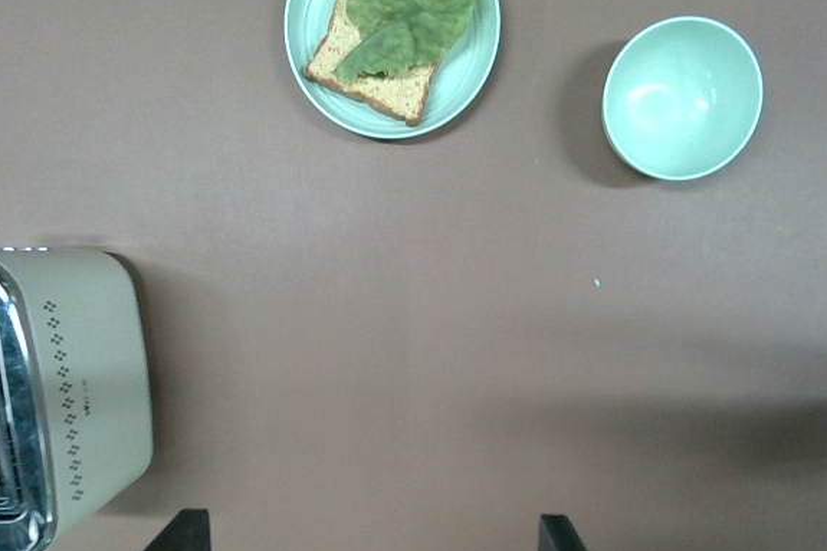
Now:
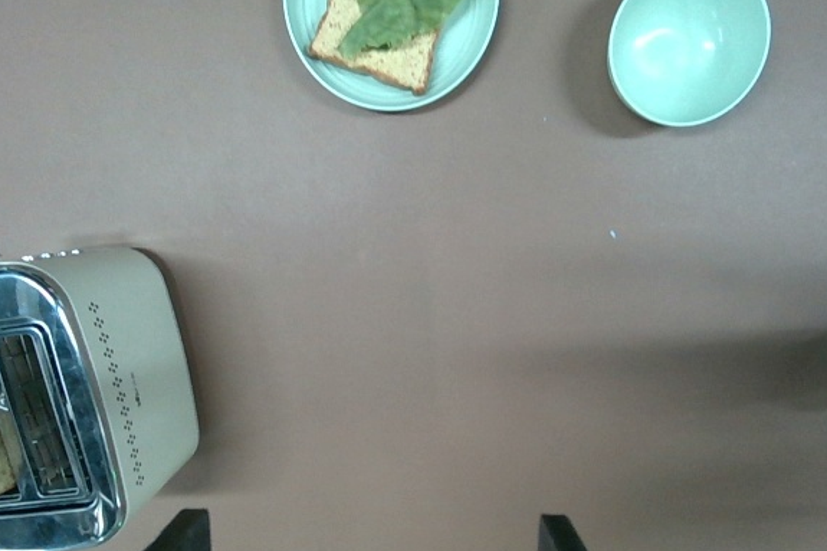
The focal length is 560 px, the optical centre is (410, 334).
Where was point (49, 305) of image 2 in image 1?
[0, 299]
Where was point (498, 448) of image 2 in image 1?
[464, 493]
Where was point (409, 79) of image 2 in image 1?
[403, 109]
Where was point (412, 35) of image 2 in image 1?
[409, 66]
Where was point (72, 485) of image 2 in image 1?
[2, 494]
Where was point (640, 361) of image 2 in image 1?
[617, 415]
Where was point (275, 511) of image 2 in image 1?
[225, 541]
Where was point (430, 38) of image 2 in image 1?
[428, 71]
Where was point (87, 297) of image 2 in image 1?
[44, 295]
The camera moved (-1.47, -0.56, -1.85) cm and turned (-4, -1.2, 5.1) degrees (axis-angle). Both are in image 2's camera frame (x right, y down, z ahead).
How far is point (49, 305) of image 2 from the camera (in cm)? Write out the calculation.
Same point in image 1: (0, 299)
Lens distortion: small
Corrected for the turn = (0, 299) rotated by (4, 1.2, -5.1) degrees = (13, 296)
Parallax in x = 13 - 49 = -36 px
Pixels from centre = 13 - 410 = -397 px
Depth = (focal length × move right - pixels from centre × move ahead) / parallax = (560 × (-1.47) - (-397) × (-1.85)) / (-36) = (-823.2 - 734.45) / (-36) = -1557.65 / (-36) = 43.3 cm
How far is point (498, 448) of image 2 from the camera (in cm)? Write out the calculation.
Same point in image 1: (464, 493)
Lens distortion: small
Corrected for the turn = (464, 493) rotated by (4, 1.2, -5.1) degrees = (487, 446)
Parallax in x = 487 - 498 = -11 px
Pixels from centre = 487 - 410 = 77 px
Depth = (focal length × move right - pixels from centre × move ahead) / parallax = (560 × (-1.47) - 77 × (-1.85)) / (-11) = (-823.2 - (-142.45)) / (-11) = -680.75 / (-11) = 61.9 cm
